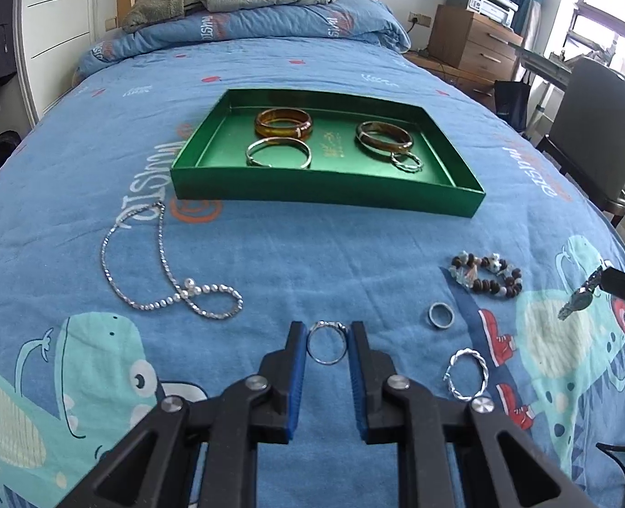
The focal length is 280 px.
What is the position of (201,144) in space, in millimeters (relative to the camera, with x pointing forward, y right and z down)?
(276, -125, -120)

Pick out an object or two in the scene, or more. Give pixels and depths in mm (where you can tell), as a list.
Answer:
- small twisted ring [407,161]
- thin silver ring [327,325]
- green tray [327,188]: 236 mm
- twisted silver hoop [466,375]
- bead bracelet [487,277]
- silver bangle [278,152]

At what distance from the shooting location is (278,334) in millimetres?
175

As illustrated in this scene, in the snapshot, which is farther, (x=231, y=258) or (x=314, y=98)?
(x=314, y=98)

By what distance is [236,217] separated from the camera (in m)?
0.230

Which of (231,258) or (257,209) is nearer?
(231,258)

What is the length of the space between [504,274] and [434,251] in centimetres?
7.6

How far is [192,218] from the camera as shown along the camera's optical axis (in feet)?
0.740

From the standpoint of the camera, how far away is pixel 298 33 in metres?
0.923

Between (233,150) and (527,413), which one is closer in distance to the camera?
(527,413)

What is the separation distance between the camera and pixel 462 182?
0.275 m

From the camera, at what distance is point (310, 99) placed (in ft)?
1.203

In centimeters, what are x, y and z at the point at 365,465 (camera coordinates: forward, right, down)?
(12.9, 2.9, 12.5)

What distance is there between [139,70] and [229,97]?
59.8 cm

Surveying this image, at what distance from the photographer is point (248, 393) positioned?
0.244ft

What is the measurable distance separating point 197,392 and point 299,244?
13.2cm

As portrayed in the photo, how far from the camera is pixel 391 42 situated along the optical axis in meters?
1.036

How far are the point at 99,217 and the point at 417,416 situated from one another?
0.304m
